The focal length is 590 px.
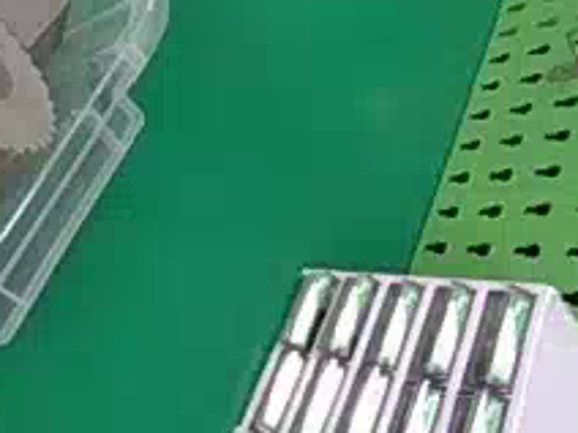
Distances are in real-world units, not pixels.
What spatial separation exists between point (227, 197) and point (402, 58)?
1.059ft

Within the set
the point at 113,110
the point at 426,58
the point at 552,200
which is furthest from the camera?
the point at 426,58

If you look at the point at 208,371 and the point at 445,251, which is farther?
the point at 445,251

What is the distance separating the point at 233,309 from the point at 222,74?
208 mm

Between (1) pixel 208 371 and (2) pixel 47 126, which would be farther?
(1) pixel 208 371

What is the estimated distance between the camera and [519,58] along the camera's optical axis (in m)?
0.82

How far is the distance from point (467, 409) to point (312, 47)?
14.56 inches

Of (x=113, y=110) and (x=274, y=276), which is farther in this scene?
(x=274, y=276)

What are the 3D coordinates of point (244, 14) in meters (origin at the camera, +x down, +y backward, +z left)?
(-0.187, -0.542, 0.043)

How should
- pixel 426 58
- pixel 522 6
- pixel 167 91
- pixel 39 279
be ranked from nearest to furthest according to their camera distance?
1. pixel 39 279
2. pixel 167 91
3. pixel 426 58
4. pixel 522 6

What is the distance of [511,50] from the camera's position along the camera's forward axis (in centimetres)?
83.9

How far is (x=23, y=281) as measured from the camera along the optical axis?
0.25 m

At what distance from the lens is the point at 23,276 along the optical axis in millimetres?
247

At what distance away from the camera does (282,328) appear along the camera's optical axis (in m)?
0.56

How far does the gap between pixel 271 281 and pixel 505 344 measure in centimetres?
21.1

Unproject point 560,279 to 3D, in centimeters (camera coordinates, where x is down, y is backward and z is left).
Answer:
(5.9, -60.7, -25.3)

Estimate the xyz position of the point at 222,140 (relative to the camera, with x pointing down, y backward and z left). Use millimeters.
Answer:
(-68, -517, 60)

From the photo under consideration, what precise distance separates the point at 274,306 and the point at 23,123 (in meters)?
0.35

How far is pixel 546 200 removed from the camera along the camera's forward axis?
0.67m

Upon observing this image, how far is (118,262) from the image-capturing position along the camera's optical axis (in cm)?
43.9

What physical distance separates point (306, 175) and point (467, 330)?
221 millimetres

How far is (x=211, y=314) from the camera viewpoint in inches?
19.80

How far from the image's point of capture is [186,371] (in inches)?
19.02
